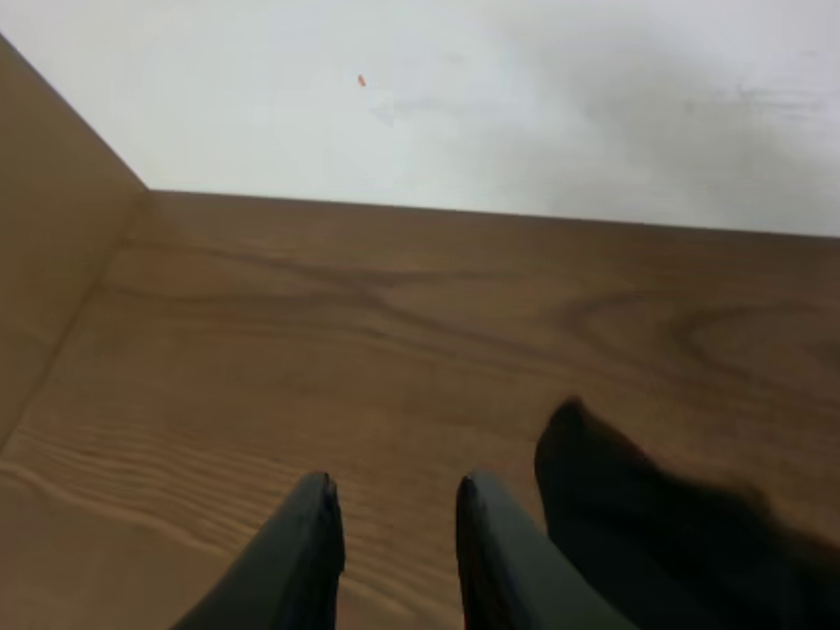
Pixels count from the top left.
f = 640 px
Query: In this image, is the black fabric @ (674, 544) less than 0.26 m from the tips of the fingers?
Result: No
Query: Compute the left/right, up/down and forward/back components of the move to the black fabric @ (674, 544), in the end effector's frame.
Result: Right by 0.187 m; down by 0.277 m; forward by 0.234 m
